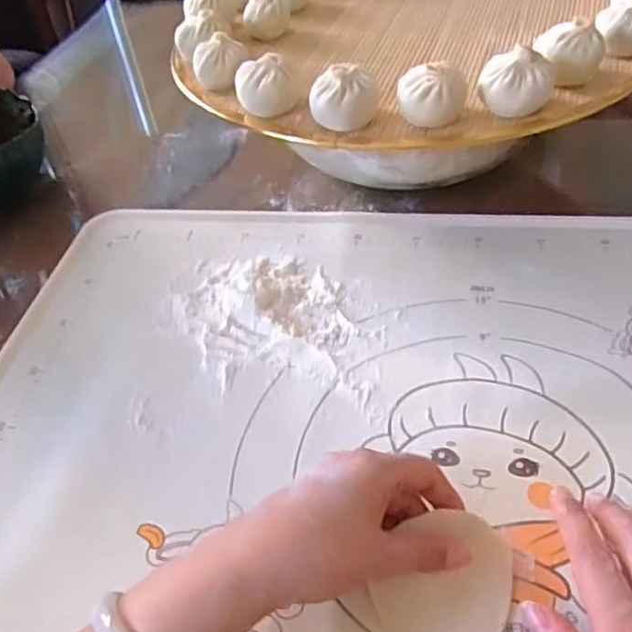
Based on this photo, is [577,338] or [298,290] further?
[298,290]

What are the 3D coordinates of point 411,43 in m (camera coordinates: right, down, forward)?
(0.077, -0.220, 0.526)

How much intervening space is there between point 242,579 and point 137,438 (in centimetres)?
18.3

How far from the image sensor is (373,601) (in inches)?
12.71

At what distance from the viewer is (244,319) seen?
1.585 ft

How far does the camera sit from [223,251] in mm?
549

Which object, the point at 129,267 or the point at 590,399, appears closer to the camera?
the point at 590,399

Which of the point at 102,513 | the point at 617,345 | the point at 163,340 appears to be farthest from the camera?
the point at 163,340

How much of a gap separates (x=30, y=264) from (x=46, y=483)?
11.24 inches

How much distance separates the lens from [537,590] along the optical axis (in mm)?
327

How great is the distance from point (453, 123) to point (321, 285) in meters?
0.155

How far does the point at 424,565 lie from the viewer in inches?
11.90

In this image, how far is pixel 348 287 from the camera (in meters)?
0.505

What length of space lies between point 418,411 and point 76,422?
228 millimetres

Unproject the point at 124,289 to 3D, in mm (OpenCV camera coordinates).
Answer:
(-156, -21, 529)

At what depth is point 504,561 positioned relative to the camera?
1.094 ft

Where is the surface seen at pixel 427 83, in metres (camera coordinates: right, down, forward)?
(0.070, -0.146, 0.409)

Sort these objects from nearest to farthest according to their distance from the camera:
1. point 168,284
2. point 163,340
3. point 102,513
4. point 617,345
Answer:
1. point 102,513
2. point 617,345
3. point 163,340
4. point 168,284

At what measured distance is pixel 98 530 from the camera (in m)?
0.379

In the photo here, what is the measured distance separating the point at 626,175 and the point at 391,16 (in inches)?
10.14

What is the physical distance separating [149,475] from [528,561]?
226mm

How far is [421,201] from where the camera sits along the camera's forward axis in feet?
1.899

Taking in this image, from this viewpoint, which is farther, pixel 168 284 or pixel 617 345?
pixel 168 284
